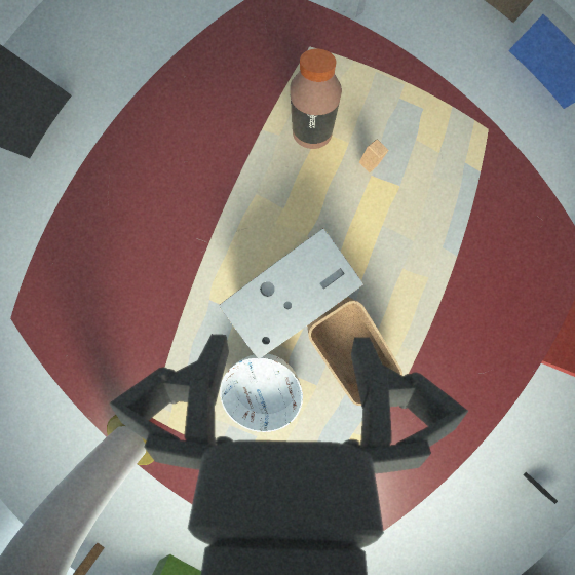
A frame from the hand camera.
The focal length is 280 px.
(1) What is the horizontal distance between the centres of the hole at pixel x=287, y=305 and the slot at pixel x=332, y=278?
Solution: approx. 5 centimeters
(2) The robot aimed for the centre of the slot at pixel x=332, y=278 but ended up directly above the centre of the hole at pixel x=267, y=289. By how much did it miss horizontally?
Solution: approx. 6 centimeters
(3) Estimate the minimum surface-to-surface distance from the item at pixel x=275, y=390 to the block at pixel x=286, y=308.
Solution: approx. 1 centimeter
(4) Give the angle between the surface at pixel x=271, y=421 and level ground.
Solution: approx. 81 deg
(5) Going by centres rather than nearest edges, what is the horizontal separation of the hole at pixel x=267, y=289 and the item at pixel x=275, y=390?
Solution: approx. 12 centimeters
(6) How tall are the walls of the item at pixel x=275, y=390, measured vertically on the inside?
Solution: approx. 3 centimeters
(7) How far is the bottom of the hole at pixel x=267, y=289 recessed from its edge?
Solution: approx. 1 centimeter
